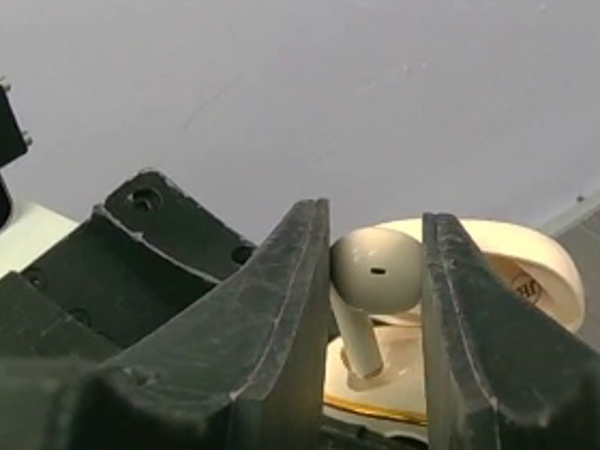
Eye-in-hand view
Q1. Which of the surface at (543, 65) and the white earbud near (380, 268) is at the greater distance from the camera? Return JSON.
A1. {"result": "surface at (543, 65)"}

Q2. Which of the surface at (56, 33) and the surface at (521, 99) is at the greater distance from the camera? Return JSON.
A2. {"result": "surface at (521, 99)"}

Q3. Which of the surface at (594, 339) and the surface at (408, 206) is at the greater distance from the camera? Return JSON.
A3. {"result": "surface at (408, 206)"}

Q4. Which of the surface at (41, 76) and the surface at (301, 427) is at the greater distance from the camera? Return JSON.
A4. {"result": "surface at (41, 76)"}

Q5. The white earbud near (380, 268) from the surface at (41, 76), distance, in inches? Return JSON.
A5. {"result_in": 18.2}

